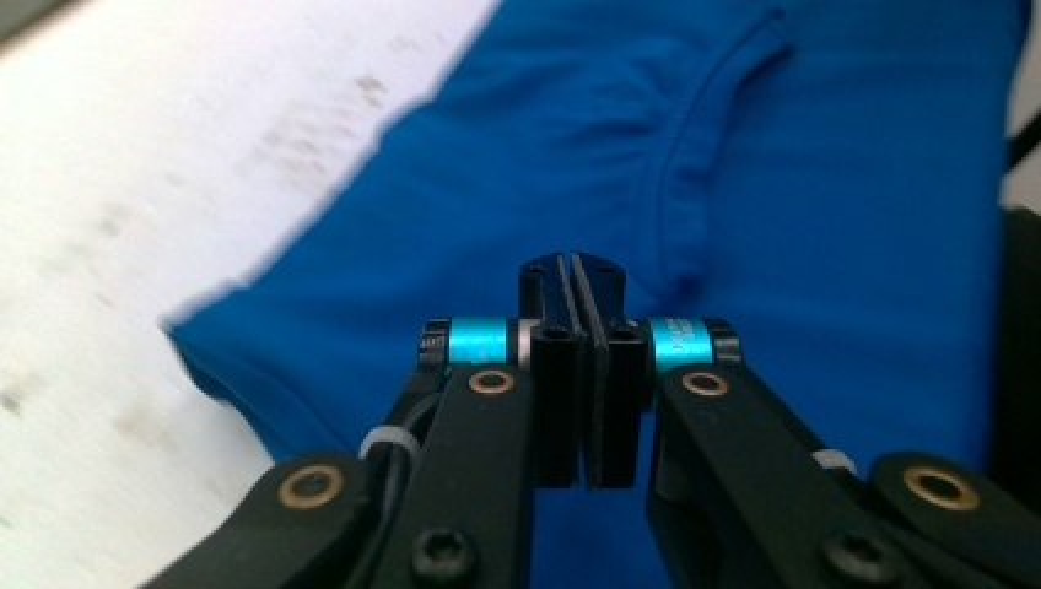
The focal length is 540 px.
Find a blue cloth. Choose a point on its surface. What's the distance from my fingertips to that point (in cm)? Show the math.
Where the fingertips would meet: pixel (568, 304), depth ≈ 11.2 cm
Blue cloth: pixel (747, 146), depth ≈ 19.2 cm
Forward = object depth − fingertip depth = 19.2 − 11.2 = 8.0 cm
Right of the fingertips ≈ 7.2 cm
Down from the fingertips ≈ -5.6 cm
Total distance = √(forward² + right² + down²) = √(8.0² + 7.2² + (-5.6)²) = 12.1 cm
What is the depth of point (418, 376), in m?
0.09
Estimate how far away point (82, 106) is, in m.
0.28
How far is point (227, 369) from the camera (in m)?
0.15
